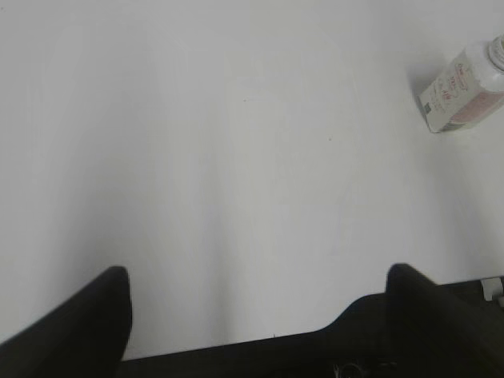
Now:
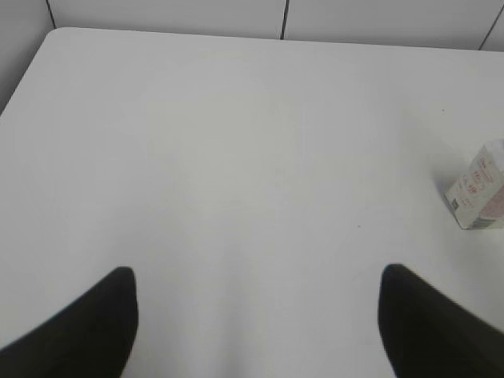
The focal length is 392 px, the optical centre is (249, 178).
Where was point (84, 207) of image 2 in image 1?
[43, 142]
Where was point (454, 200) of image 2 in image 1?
[427, 103]
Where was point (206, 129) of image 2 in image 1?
[163, 35]
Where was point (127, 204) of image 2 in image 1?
[89, 136]
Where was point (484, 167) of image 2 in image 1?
[461, 74]
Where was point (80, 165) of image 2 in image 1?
[28, 92]
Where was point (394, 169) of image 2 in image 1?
[368, 71]
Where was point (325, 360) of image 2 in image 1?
[297, 273]
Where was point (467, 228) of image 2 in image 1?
[437, 131]
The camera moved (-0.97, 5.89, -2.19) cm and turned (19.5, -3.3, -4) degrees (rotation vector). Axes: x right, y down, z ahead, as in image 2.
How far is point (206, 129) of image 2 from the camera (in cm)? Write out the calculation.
Same point in image 1: (163, 35)
Lens distortion: small
Corrected for the turn = (163, 35) rotated by (-19.5, 3.3, 4) degrees = (196, 171)
Parallax in y = 171 - 129 = 42 px
Pixels from centre = 171 - 178 = -7 px
Depth = (focal length * move down - pixels from centre * move ahead) / parallax = (392 * 5.89 - (-7) * (-2.19)) / 42 = (2308.88 - 15.33) / 42 = 2293.55 / 42 = 54.6 cm
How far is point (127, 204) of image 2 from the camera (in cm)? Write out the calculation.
Same point in image 1: (89, 136)
Lens distortion: small
Corrected for the turn = (89, 136) rotated by (-19.5, 3.3, 4) degrees = (111, 260)
Parallax in y = 260 - 204 = 56 px
Pixels from centre = 260 - 178 = 82 px
Depth = (focal length * move down - pixels from centre * move ahead) / parallax = (392 * 5.89 - 82 * (-2.19)) / 56 = (2308.88 - (-179.58)) / 56 = 2488.46 / 56 = 44.4 cm
